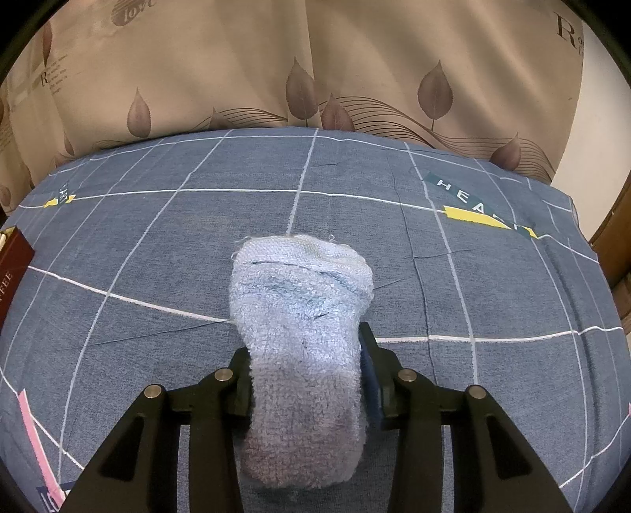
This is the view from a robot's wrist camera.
I want to know how far point (233, 179) is from the camera. Answer in centimetres. Round it.
Answer: Roughly 21 centimetres
I want to know how far point (148, 100) is from the camera. Answer in centimetres. Round it.
Answer: Roughly 25 centimetres
I want to know how far point (202, 303) is from the camera. Answer in centimetres. Round it.
Answer: Roughly 13 centimetres
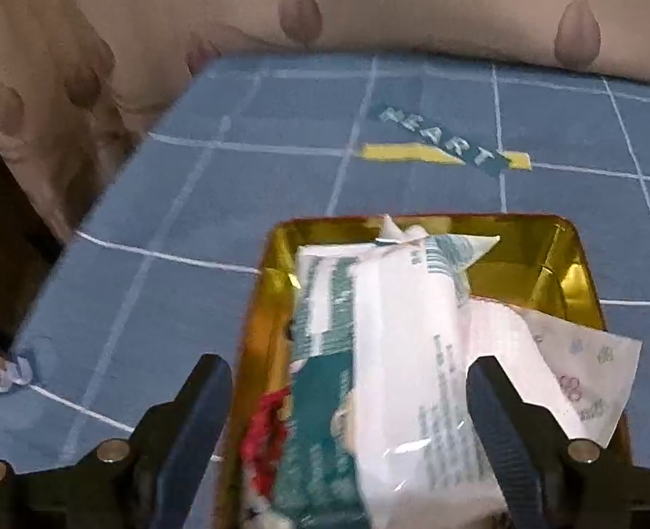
I want to know how far point (538, 344) is from the camera. Answer in centimetres. Round it.
Answer: Roughly 19 centimetres
I want to know how far point (214, 251) is from the camera. Answer in centimetres. Round it.
Answer: Roughly 31 centimetres
I want to know how far point (319, 292) is from the camera. Answer in centimetres. Round it.
Answer: Roughly 18 centimetres
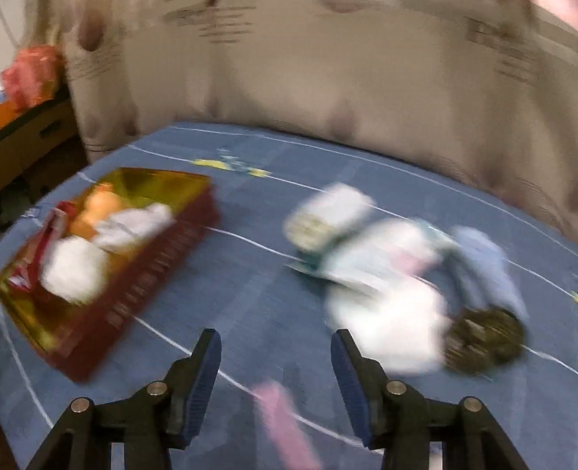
I want to know how far point (371, 152) is from the camera. Answer in centimetres. Round it.
Answer: Roughly 44 centimetres
I want to know how far point (118, 250) is from the camera. Answer in centimetres. Round it.
Answer: Roughly 19 centimetres
I want to know how far point (225, 80) is from the camera. Answer in centimetres. Round it.
Answer: Roughly 47 centimetres
